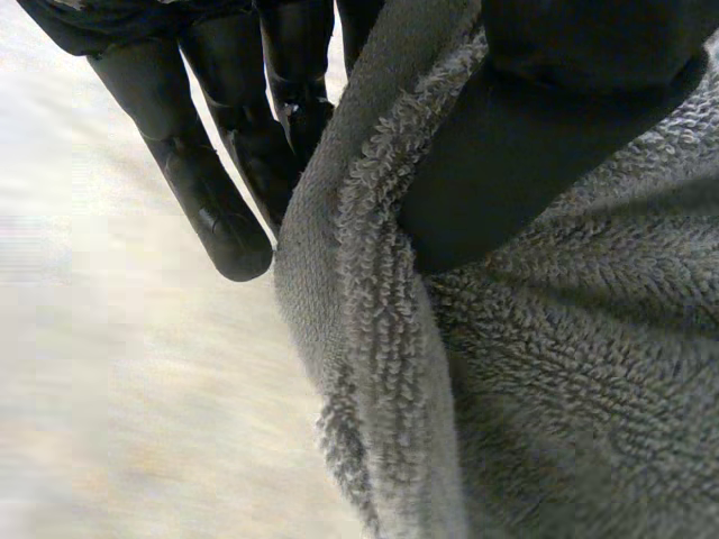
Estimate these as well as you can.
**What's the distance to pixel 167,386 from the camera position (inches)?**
21.2in

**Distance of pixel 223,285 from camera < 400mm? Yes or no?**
no

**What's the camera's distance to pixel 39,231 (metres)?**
0.565m

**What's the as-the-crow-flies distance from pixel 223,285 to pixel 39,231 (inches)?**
9.5in

